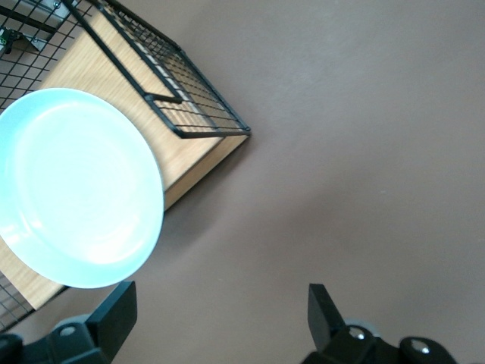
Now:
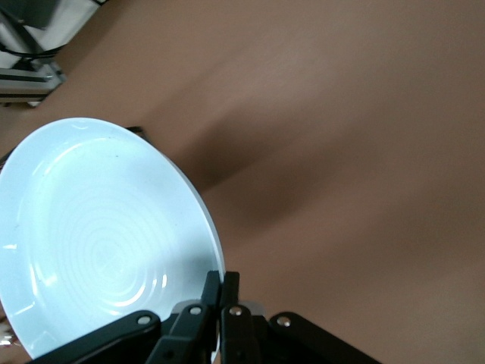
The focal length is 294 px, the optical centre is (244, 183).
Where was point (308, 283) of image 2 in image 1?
[439, 235]
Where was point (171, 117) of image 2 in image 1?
[216, 25]
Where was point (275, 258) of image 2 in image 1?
[384, 204]
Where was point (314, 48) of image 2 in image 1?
out of view
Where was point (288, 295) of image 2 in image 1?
[409, 258]
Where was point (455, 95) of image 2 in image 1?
out of view
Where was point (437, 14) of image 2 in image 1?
out of view
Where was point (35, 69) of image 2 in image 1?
out of view
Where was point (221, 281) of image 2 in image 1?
on the gripper
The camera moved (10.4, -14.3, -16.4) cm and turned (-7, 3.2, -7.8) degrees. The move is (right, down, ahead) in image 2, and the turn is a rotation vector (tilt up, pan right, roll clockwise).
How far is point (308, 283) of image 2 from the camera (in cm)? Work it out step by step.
Same point in image 1: (439, 235)
Lens distortion: small
With the camera's turn undone = (439, 235) rotated by (7, -3.2, 7.8) degrees = (407, 221)
Shift in x = 407 - 308 = 99 px
Pixels from centre = 407 - 244 = 163 px
Depth = (focal length · move right - pixels from centre · move ahead) / shift = (294 · 10.4 - 163 · (-16.4)) / 99 = (3057.6 - (-2673.2)) / 99 = 5730.8 / 99 = 57.9 cm
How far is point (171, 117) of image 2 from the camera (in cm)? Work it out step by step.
Same point in image 1: (216, 25)
Lens distortion: small
With the camera's turn undone = (216, 25) rotated by (7, -3.2, 7.8) degrees = (223, -30)
Shift in y = -30 - 117 = -147 px
Pixels from centre = -30 - 183 = -213 px
Depth = (focal length · move down - pixels from centre · move ahead) / shift = (294 · (-14.3) - (-213) · (-16.4)) / (-147) = (-4204.2 - 3493.2) / (-147) = -7697.4 / (-147) = 52.4 cm
